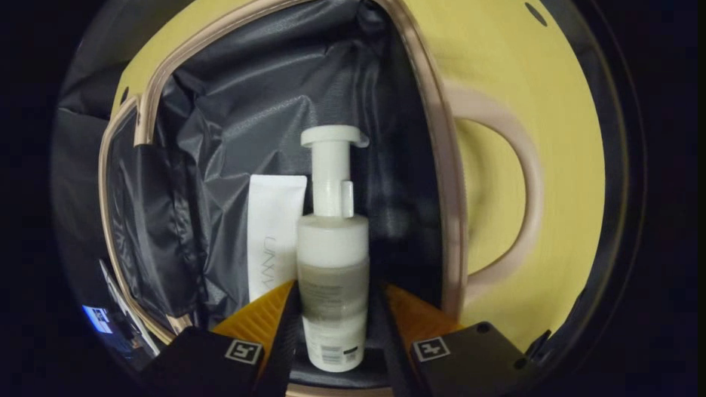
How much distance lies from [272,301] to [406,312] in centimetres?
6.7

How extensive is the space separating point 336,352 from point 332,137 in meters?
0.136

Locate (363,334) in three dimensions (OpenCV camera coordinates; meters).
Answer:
(0.008, 0.091, 0.126)

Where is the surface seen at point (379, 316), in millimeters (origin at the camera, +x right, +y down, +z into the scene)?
(15, 66, 110)

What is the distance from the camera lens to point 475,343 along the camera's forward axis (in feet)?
0.226

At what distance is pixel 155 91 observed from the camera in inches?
6.55

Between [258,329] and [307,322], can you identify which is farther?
[307,322]

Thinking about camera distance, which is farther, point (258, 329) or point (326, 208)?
point (326, 208)

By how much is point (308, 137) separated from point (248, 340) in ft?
0.364

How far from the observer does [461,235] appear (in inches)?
4.25

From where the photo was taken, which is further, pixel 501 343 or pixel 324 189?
pixel 324 189

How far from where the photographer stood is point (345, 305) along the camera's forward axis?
0.117 m

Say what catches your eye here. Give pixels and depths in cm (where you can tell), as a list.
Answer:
- pump bottle (331,256): 11.4 cm
- tube (272,234)

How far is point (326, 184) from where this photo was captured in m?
0.119

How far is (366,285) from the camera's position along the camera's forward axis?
125 mm

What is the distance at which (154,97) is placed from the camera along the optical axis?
167mm

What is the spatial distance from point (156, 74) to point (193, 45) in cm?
5.6

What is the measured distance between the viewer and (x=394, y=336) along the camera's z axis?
0.086m
